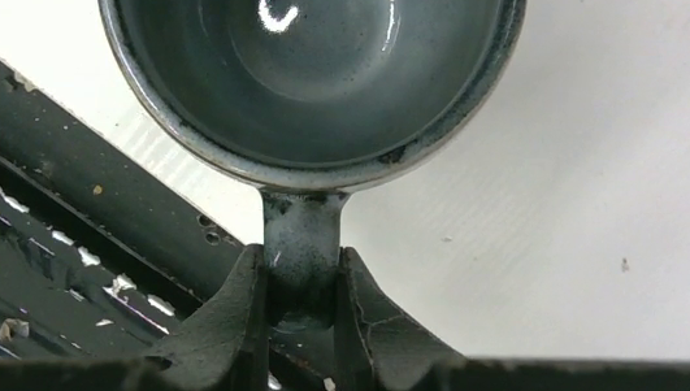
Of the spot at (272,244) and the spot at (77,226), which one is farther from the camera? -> spot at (77,226)
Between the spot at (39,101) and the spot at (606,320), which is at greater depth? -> spot at (606,320)
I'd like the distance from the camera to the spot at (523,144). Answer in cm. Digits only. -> 21.1
